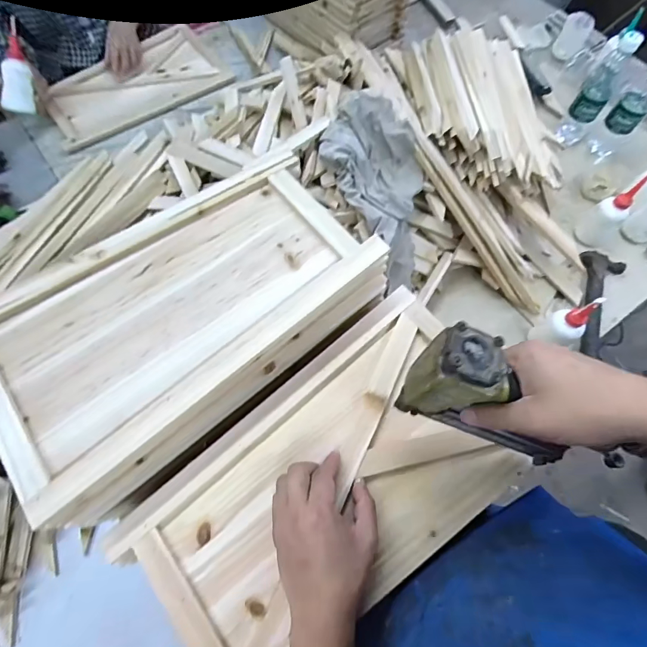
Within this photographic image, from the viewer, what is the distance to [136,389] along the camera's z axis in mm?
424

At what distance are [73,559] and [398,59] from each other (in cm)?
118.3

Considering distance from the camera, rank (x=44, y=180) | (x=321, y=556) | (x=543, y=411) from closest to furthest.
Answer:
(x=543, y=411) → (x=321, y=556) → (x=44, y=180)

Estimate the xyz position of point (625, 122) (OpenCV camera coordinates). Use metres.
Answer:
(0.635, -0.423, 0.851)

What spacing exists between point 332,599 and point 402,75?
1.014 m

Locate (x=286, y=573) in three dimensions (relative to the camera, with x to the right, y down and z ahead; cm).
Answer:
(-3.6, 24.3, 38.5)

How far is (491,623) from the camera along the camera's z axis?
28.4 centimetres

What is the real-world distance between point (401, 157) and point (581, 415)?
0.582 m

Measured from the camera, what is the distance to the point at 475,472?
0.438 metres

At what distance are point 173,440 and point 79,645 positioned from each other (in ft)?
1.413

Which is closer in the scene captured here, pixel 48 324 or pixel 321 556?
pixel 321 556

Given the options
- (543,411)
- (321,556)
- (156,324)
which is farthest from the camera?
(156,324)

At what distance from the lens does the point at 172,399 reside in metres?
0.406

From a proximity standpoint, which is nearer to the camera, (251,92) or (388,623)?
(388,623)

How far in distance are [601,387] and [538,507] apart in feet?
0.639

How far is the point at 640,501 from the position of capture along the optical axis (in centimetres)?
123.1

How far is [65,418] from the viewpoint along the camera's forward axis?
15.92 inches

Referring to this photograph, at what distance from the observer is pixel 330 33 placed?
3.326ft

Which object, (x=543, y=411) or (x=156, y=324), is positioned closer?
(x=543, y=411)

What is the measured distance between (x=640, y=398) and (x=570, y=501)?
1248 mm

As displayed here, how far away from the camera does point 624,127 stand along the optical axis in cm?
85.6

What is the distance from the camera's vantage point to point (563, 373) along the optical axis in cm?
30.1

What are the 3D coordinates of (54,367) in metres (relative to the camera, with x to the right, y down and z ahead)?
(-0.295, 0.048, 0.430)
